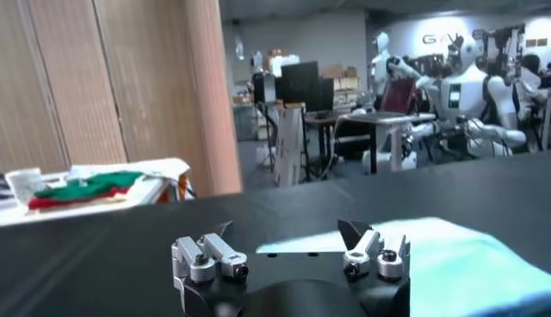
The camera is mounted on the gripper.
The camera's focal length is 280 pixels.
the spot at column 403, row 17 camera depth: 5.9m
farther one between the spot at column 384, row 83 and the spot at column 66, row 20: The spot at column 384, row 83
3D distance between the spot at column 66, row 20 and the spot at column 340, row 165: 3.1m
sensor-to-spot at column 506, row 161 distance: 0.7m
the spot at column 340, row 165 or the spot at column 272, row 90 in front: The spot at column 272, row 90
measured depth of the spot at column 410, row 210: 0.5m
